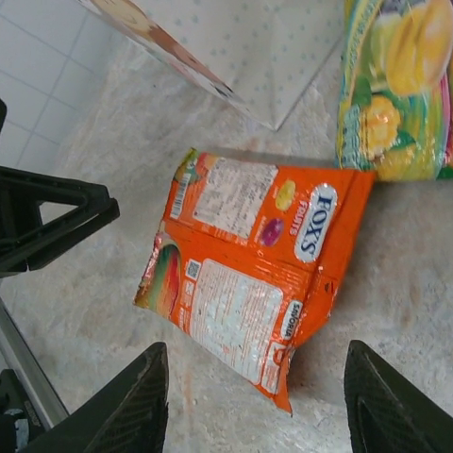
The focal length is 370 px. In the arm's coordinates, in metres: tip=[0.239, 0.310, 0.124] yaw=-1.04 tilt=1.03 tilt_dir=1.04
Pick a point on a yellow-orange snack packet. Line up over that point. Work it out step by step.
Yellow-orange snack packet: pixel (256, 240)
Spot straight below the gripper: (405, 370)
Offset right in the picture ≈ -0.066 m
Offset up in the picture ≈ 0.073 m
Picture right, in the arm's axes = (cos(yaw), sin(yaw)) = (cos(-1.04), sin(-1.04)) = (0.506, -0.862)
Picture up, in the arm's axes = (-sin(yaw), cos(yaw)) = (0.862, 0.506)
Move = offset right * picture right + offset up * picture up = -0.066 * (0.506, -0.862) + 0.073 * (0.862, 0.506) = (0.030, 0.094) m
New position = tip + move = (0.239, 0.310) + (0.030, 0.094) = (0.269, 0.404) m
Length of the move = sqrt(0.030^2 + 0.094^2) = 0.099 m
Already lined up (within 0.02 m)? 0.099 >= 0.02, so no
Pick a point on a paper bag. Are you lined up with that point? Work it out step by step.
Paper bag: pixel (256, 52)
Spot straight below the gripper: (405, 370)
Offset right in the picture ≈ -0.044 m
Offset up in the picture ≈ 0.187 m
Picture right, in the arm's axes = (cos(yaw), sin(yaw)) = (cos(-1.04), sin(-1.04)) = (0.506, -0.862)
Picture up, in the arm's axes = (-sin(yaw), cos(yaw)) = (0.862, 0.506)
Move = offset right * picture right + offset up * picture up = -0.044 * (0.506, -0.862) + 0.187 * (0.862, 0.506) = (0.139, 0.133) m
New position = tip + move = (0.239, 0.310) + (0.139, 0.133) = (0.378, 0.443) m
Length of the move = sqrt(0.139^2 + 0.133^2) = 0.192 m
Lined up (within 0.02 m)? 0.192 >= 0.02, so no
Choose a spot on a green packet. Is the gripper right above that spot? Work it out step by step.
Green packet: pixel (444, 98)
Spot straight below the gripper: (405, 370)
Offset right in the picture ≈ 0.047 m
Offset up in the picture ≈ 0.119 m
Picture right, in the arm's axes = (cos(yaw), sin(yaw)) = (cos(-1.04), sin(-1.04)) = (0.506, -0.862)
Picture up, in the arm's axes = (-sin(yaw), cos(yaw)) = (0.862, 0.506)
Move = offset right * picture right + offset up * picture up = 0.047 * (0.506, -0.862) + 0.119 * (0.862, 0.506) = (0.126, 0.020) m
New position = tip + move = (0.239, 0.310) + (0.126, 0.020) = (0.365, 0.330) m
Length of the move = sqrt(0.126^2 + 0.020^2) = 0.128 m
Lined up (within 0.02 m)? 0.128 >= 0.02, so no
